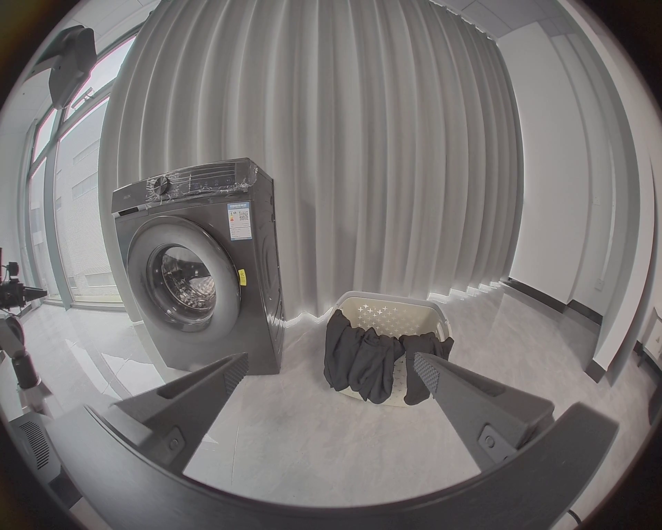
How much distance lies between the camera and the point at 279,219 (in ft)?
2.90

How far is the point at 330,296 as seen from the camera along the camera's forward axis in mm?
1166

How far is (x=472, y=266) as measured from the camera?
124.0 cm

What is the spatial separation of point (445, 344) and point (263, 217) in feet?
2.33

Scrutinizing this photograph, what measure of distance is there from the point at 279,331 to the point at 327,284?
1.363ft

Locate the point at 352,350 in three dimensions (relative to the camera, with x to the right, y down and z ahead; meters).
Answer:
(0.060, 0.234, 0.461)

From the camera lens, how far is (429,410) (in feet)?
1.66

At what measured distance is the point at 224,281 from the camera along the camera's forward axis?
0.50 m

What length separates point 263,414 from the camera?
0.52 m

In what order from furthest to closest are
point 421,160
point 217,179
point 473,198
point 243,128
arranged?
point 473,198
point 421,160
point 243,128
point 217,179

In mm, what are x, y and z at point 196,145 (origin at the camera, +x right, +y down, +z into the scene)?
(-737, -655, 718)

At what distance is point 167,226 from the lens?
0.41 meters

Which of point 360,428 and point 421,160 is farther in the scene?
point 421,160

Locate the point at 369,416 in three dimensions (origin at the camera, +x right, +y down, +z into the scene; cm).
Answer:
(13.8, 54.8, 51.9)

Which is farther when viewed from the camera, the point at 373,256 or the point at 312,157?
the point at 373,256

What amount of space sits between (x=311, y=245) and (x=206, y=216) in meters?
0.59

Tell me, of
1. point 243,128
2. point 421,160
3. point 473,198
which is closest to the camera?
point 243,128

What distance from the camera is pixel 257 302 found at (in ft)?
1.87

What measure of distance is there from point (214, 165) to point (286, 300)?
2.564ft

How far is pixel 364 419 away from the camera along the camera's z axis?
20.13 inches

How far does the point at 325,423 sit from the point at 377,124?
1433mm

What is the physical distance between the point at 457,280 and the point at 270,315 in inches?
56.64

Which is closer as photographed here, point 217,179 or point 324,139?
point 217,179
